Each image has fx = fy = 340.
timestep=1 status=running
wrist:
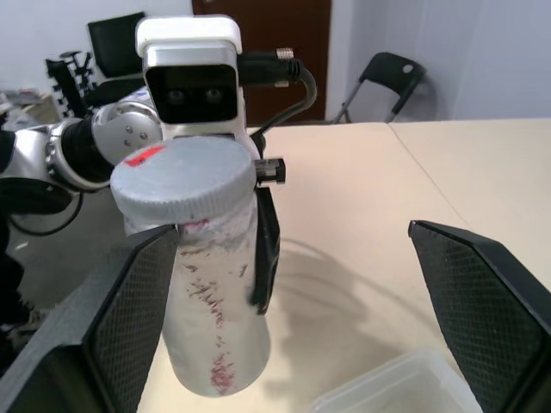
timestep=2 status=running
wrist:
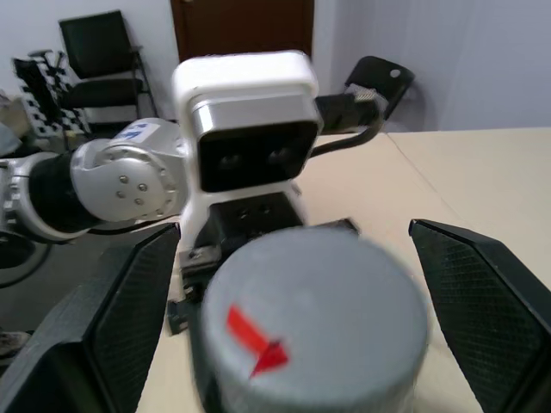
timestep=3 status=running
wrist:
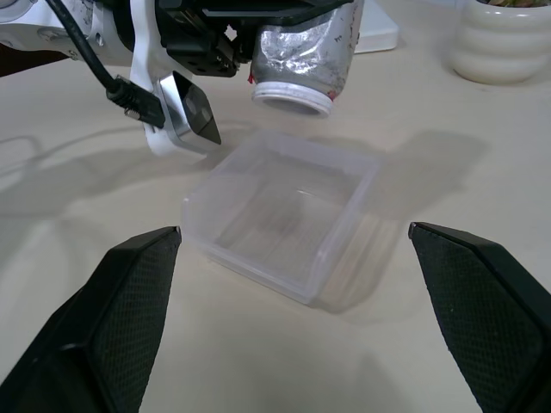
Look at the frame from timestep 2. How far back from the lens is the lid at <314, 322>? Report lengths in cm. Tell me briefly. I'd estimate 6.8cm.
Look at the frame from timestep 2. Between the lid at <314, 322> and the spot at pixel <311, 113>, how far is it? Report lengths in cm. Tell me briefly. Estimated: 7.1cm.
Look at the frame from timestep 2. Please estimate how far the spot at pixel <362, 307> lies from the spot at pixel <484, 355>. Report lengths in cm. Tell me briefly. Just about 2.6cm.
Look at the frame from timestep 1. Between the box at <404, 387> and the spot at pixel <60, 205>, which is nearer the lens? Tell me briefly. The box at <404, 387> is in front.
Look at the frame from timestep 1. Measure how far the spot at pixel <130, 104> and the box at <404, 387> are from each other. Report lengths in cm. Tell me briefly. Straight line: 29.1cm.
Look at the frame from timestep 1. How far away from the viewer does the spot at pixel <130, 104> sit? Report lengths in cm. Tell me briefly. It's roughly 25.4cm from the lens.
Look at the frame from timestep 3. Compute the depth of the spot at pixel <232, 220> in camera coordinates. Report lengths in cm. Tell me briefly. Looks like 27.5cm.
